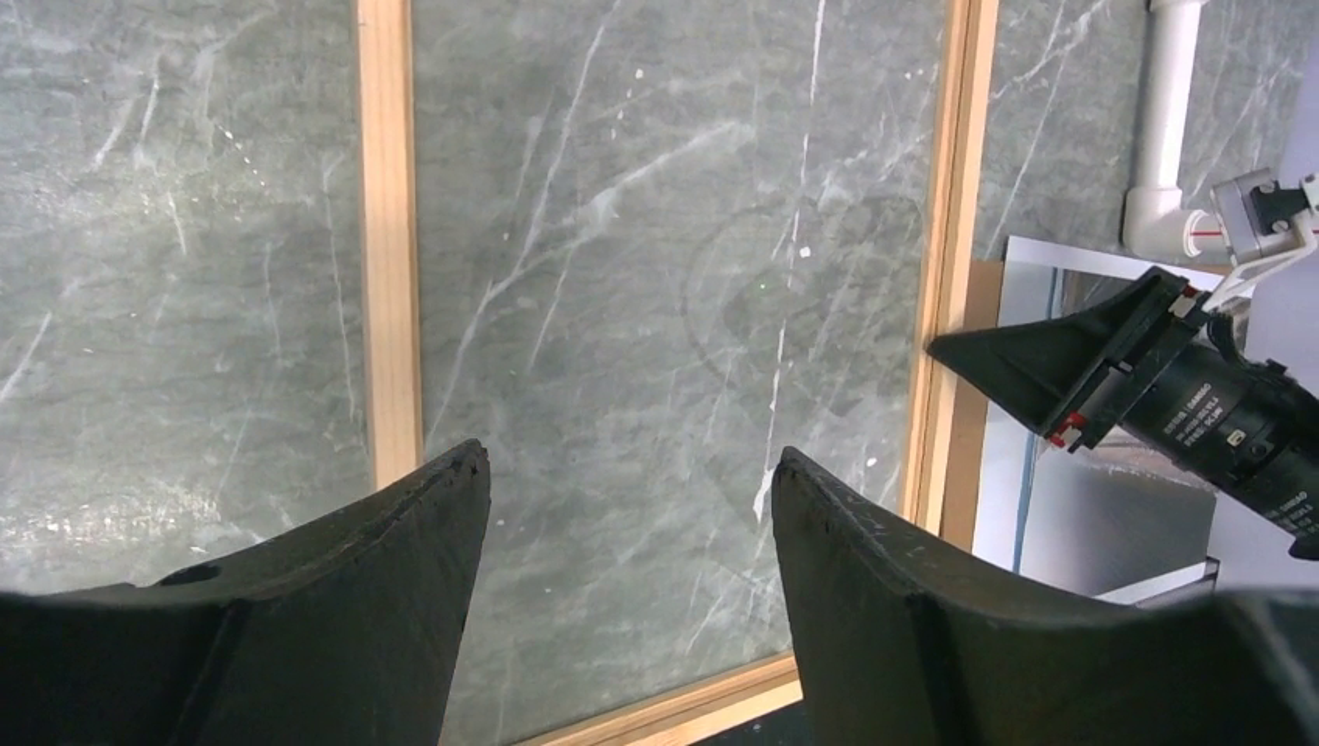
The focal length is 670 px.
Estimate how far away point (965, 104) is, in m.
0.399
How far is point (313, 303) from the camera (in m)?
0.249
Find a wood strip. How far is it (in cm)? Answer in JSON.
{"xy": [391, 319], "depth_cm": 26.1}
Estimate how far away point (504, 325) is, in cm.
28.6
